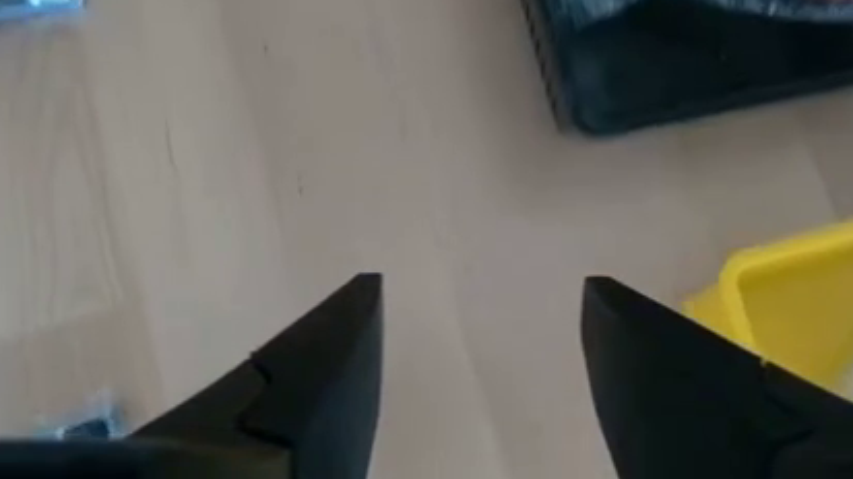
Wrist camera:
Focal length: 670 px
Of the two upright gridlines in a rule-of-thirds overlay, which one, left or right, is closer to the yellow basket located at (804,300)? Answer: right
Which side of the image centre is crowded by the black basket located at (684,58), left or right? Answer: right
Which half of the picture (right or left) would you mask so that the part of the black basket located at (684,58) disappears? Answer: right
